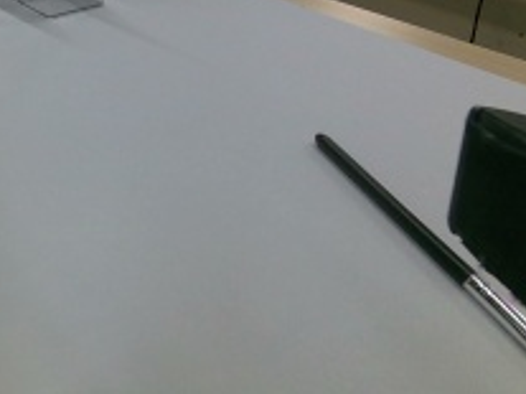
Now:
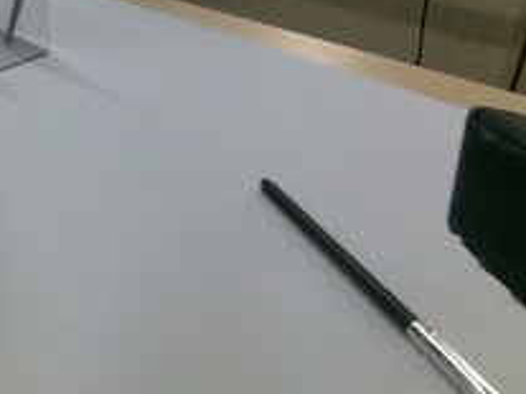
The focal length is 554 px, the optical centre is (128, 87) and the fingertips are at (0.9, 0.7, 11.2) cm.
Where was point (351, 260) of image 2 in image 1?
[408, 214]
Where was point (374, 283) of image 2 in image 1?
[431, 236]
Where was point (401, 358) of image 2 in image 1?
[458, 310]
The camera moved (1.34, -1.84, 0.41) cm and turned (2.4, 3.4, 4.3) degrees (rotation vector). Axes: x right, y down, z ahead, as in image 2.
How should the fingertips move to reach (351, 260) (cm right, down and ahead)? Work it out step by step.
In image 1: (408, 214)
Lens distortion: small
Without the rotation = (408, 214) rotated by (-2.4, -3.4, -4.3) degrees = (380, 215)
Shift in y = 215 − 260 = -45 px
Pixels from centre = 215 − 87 = 128 px
Depth = (focal length × move down − pixels from centre × move ahead) / shift = (554 × (-1.84) − 128 × 0.41) / (-45) = (-1019.36 − 52.48) / (-45) = -1071.84 / (-45) = 23.8 cm
Right of the camera = (x − centre x) × depth / focal length = (351 − 128) × 23.8 / 554 = 9.6 cm
Down from the camera = (y − centre y) × depth / focal length = (260 − 87) × 23.8 / 554 = 7.4 cm
Offset = (right, down, depth) − fingertips = (9.6, 7.4, 23.8) − (0.9, 0.7, 11.2) = (8.7, 6.7, 12.6) cm
Between the fingers? no
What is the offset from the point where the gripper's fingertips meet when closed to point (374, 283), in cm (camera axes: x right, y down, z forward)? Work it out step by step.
In image 1: (431, 236)
Lens distortion: small
Without the rotation = (431, 236) rotated by (-2.4, -3.4, -4.3) degrees = (404, 235)
Shift in y = 235 − 283 = -48 px
Pixels from centre = 235 − 87 = 148 px
Depth = (focal length × move down − pixels from centre × move ahead) / shift = (554 × (-1.84) − 148 × 0.41) / (-48) = (-1019.36 − 60.68) / (-48) = -1080.04 / (-48) = 22.5 cm
Right of the camera = (x − centre x) × depth / focal length = (374 − 128) × 22.5 / 554 = 10.0 cm
Down from the camera = (y − centre y) × depth / focal length = (283 − 87) × 22.5 / 554 = 8.0 cm
Offset = (right, down, depth) − fingertips = (10.0, 8.0, 22.5) − (0.9, 0.7, 11.2) = (9.1, 7.3, 11.3) cm
Between the fingers? no
